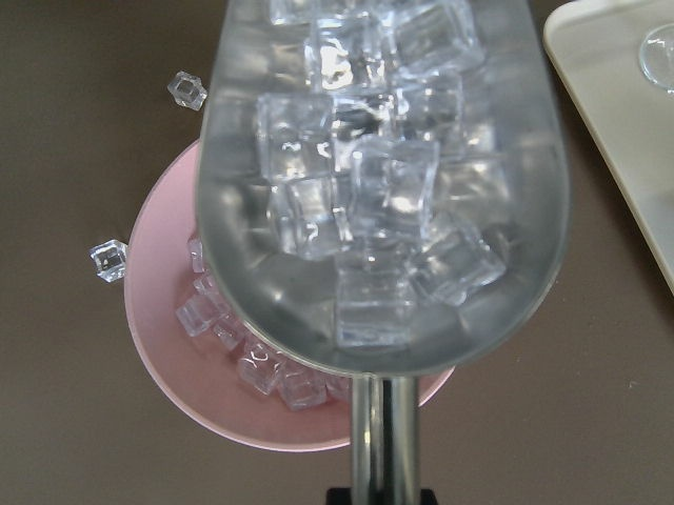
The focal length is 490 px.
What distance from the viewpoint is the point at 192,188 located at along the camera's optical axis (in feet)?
0.986

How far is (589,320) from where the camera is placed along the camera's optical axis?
1.106ft

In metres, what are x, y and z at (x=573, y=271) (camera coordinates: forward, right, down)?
(0.348, 0.168, 0.015)

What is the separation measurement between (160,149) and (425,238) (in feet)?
1.081

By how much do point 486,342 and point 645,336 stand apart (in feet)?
0.888

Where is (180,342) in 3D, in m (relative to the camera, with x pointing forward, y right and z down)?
(0.287, -0.093, 0.054)

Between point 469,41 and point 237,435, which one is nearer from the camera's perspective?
point 469,41

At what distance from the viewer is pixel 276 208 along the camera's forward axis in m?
0.140

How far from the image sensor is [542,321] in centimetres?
33.9

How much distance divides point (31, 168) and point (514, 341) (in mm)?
411

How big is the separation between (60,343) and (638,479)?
0.407 metres

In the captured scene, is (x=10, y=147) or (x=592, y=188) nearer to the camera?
(x=592, y=188)

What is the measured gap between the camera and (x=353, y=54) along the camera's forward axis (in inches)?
5.68

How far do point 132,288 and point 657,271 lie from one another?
34.8cm

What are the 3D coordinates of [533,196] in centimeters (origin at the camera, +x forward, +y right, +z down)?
(13.5, 5.4, -1.5)

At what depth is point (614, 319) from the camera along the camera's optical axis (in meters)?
0.336

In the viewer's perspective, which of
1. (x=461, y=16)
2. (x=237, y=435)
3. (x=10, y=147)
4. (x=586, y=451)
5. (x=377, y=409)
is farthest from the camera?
(x=10, y=147)

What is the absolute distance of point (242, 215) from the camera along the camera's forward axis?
13.9cm

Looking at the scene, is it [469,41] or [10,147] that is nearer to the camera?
[469,41]

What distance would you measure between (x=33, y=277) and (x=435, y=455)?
329mm

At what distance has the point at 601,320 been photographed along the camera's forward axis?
337 mm

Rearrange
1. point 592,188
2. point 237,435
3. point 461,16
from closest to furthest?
point 461,16 → point 237,435 → point 592,188

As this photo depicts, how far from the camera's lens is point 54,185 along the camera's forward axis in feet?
1.328
